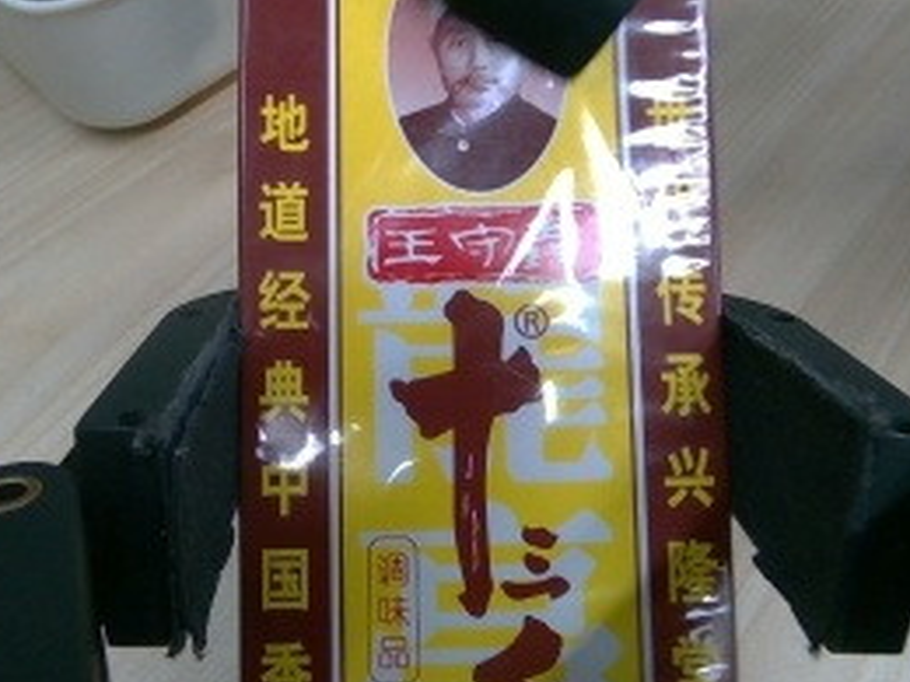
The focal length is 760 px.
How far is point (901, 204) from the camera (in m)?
0.200
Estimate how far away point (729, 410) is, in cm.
8.5
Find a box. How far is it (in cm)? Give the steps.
Location: (484, 491)
Edges: (243, 297), (719, 297)
Span in pixels = 719 - 243 = 476 px
Physical span ≈ 5.3 cm
Distance = focal length × physical span / span in pixels = 760 × 5.3 / 476 = 8.5 cm
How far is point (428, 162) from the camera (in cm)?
8.6
